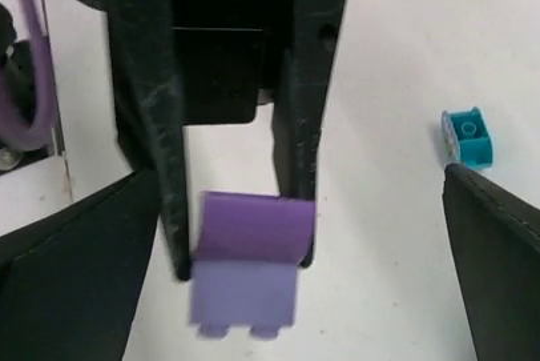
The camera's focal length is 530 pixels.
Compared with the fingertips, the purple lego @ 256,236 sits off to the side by 13 millimetres to the left.
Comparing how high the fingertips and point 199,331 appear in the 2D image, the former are higher.
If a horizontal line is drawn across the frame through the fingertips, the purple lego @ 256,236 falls below it.
